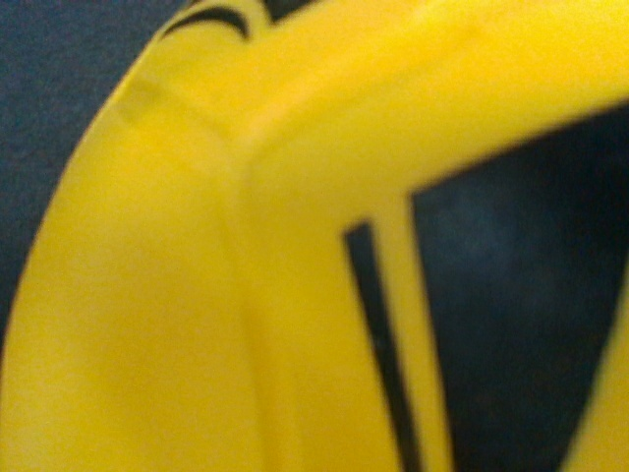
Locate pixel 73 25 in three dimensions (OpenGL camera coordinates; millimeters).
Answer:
(-72, 63, -179)

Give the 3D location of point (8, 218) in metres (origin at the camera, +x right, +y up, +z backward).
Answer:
(-0.092, 0.005, -0.180)

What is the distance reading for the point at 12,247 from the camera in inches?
7.08

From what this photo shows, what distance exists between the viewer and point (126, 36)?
0.179 metres

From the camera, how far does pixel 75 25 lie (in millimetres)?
179

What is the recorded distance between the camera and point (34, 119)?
17.9 cm

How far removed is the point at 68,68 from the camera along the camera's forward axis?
0.588ft

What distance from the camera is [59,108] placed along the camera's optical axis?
17.9 cm

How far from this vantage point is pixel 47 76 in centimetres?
17.9

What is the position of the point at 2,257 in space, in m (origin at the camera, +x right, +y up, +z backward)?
(-0.093, -0.006, -0.180)

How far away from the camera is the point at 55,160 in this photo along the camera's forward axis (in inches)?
7.06

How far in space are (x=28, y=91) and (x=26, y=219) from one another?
3.8cm

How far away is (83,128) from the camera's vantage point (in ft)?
0.587
